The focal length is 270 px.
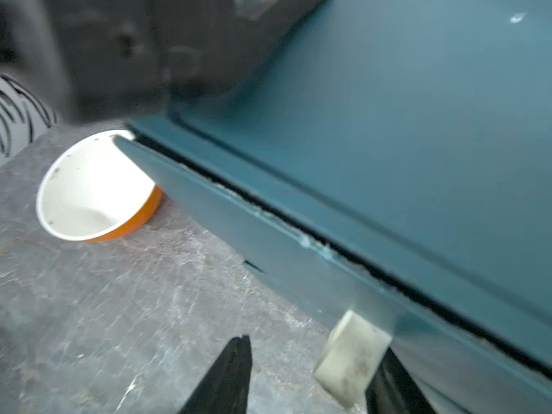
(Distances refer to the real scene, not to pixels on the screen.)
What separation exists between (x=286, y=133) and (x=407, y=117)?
34 millimetres

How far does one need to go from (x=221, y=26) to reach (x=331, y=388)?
3.53 inches

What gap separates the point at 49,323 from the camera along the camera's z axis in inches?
12.02

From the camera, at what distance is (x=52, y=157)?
1.295 feet

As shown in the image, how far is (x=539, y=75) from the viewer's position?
0.222 feet

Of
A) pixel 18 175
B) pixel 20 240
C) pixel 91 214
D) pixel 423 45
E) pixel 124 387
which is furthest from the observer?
pixel 18 175

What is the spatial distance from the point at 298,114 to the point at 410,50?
43 millimetres

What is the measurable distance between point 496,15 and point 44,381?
0.405 metres

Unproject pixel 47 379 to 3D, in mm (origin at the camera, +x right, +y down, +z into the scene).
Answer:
(-207, 147, 284)

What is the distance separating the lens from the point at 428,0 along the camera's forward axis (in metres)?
0.090

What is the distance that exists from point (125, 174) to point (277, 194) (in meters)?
0.323

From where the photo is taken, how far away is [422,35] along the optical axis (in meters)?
0.084

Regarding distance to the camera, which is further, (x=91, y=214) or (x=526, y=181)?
(x=91, y=214)

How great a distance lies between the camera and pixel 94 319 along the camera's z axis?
11.81 inches

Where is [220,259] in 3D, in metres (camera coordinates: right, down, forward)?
(-0.057, 0.051, 0.303)

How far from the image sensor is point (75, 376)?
0.281 metres

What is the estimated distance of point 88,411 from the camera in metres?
0.268

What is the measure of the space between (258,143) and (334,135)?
0.021 meters

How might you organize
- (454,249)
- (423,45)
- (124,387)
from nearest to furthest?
(454,249), (423,45), (124,387)

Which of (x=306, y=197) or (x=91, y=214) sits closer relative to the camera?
(x=306, y=197)

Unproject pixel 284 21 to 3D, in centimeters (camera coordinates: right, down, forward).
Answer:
(0.3, -5.5, 8.4)

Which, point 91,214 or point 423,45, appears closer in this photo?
point 423,45

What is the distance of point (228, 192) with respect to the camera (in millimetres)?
74
